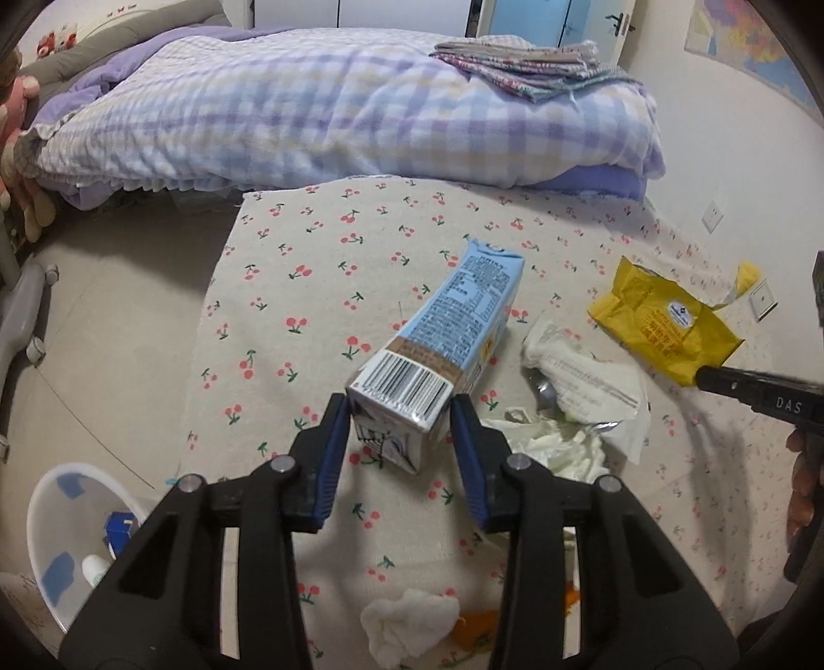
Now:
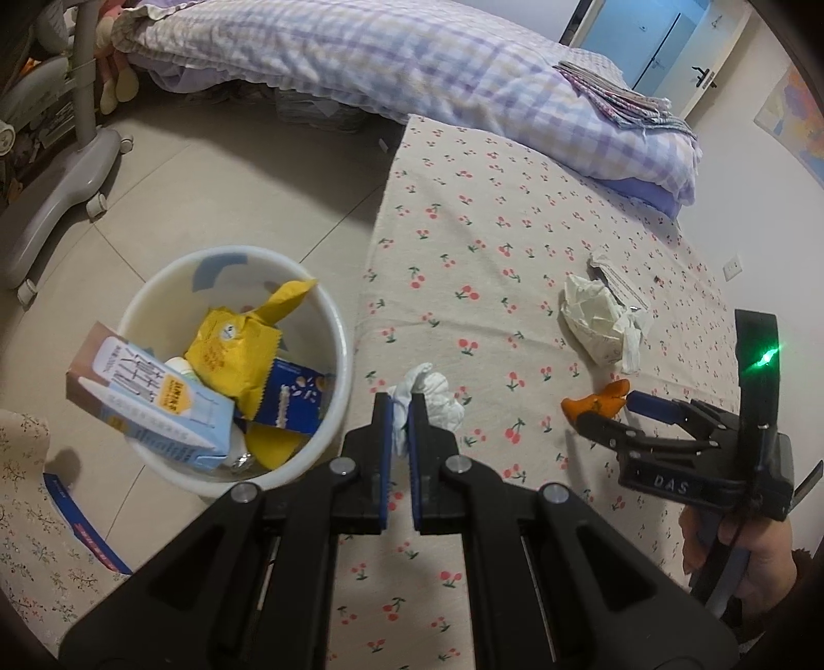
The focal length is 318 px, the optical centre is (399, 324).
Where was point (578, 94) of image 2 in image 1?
[468, 77]
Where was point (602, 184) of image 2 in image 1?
[536, 190]
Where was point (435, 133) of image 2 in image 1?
[273, 212]
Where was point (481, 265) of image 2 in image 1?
hidden
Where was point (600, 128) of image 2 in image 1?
[506, 112]
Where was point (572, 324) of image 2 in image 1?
hidden
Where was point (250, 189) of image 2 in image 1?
[160, 306]
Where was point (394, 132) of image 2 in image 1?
hidden
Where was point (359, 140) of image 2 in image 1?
hidden
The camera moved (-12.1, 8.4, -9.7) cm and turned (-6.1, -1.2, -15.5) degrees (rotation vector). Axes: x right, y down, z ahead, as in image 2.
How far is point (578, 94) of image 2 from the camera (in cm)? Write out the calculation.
Same point in image 1: (468, 77)
Lens distortion: too large to triangulate
Depth by eye ≈ 33.0 cm
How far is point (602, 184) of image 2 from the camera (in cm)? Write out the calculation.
Same point in image 1: (536, 190)
Lens distortion: too large to triangulate
Depth by eye ≈ 39.0 cm
